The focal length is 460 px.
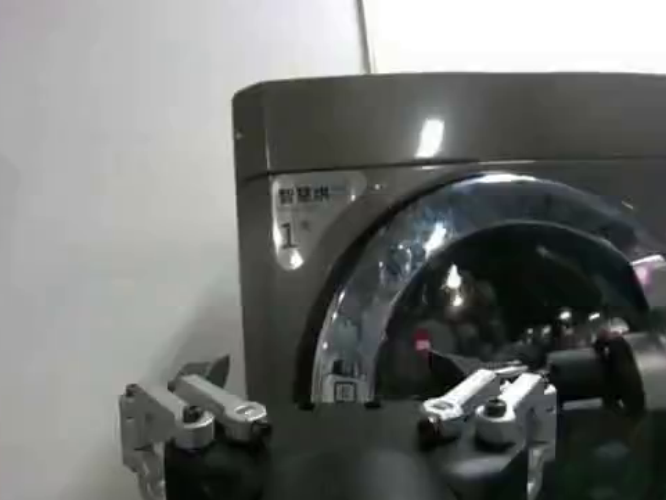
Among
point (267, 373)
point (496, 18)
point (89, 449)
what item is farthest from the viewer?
point (496, 18)

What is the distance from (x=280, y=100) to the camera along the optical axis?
23.10 inches

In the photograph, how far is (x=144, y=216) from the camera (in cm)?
133.1

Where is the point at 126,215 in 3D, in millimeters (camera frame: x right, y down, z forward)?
(-614, -103, 1325)

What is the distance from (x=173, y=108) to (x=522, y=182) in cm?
117.1

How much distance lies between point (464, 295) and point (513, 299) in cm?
6.5

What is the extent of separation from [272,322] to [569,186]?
0.411 metres

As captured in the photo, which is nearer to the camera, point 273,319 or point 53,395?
point 273,319

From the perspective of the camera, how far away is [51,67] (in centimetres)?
139.0

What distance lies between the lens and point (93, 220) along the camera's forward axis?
4.296ft

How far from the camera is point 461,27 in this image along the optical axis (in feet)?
5.274

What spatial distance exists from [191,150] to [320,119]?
92.2cm

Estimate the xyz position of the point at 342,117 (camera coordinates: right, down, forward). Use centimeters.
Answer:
(1.2, -17.1, 58.9)

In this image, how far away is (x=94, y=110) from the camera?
1.379 metres

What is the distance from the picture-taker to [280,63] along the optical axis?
4.903 ft

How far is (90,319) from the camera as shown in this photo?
4.102ft

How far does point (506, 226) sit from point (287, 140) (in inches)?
11.39

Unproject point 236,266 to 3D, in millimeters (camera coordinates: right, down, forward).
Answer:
(-287, 49, 1336)

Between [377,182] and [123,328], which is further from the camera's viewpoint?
[123,328]

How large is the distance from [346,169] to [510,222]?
0.208 m

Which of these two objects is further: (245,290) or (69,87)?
(69,87)

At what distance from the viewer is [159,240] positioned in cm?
132.1

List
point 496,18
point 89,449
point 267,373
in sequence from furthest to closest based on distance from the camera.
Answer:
1. point 496,18
2. point 89,449
3. point 267,373
